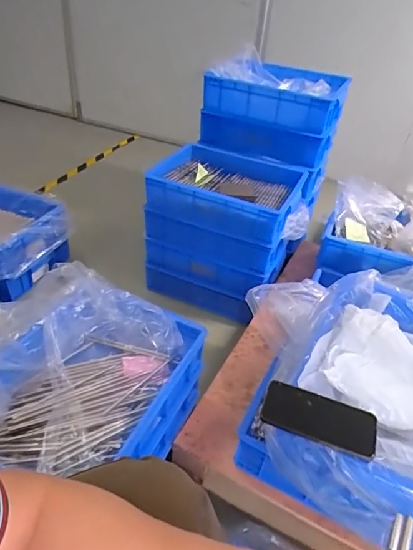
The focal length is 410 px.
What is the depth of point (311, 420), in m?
0.582
